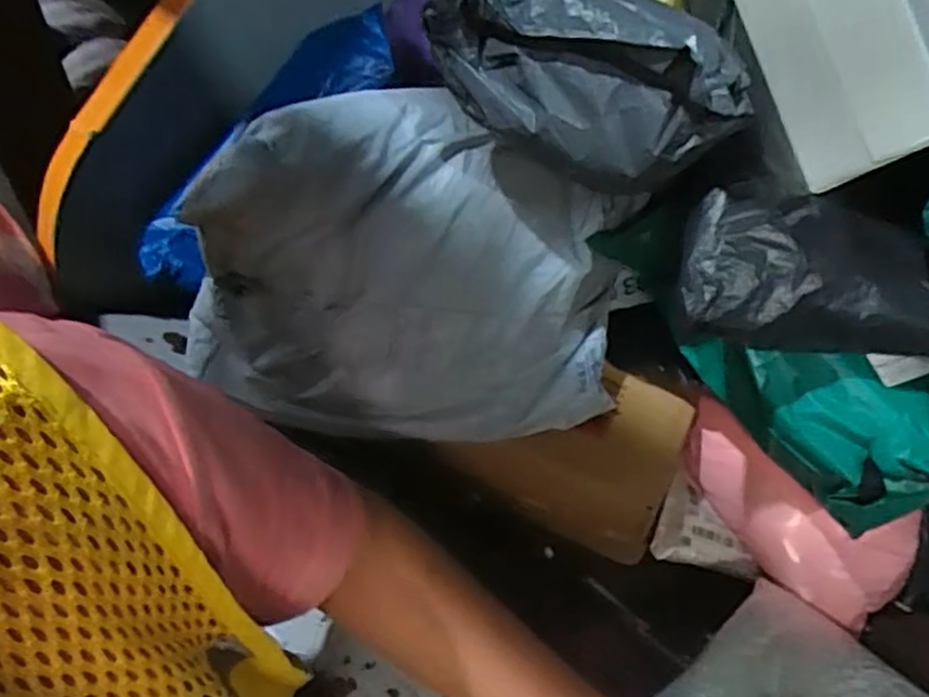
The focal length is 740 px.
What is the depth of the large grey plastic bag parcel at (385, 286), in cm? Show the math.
Opposite edges: (181, 203), (644, 200)
Physical size ≈ 39.4 cm
Size in the image = sqrt((644 - 181)^2 + (203 - 200)^2) = 463 px
Depth = focal length * physical size / size in the image = 740 * 39.4 / 463 = 63.0 cm
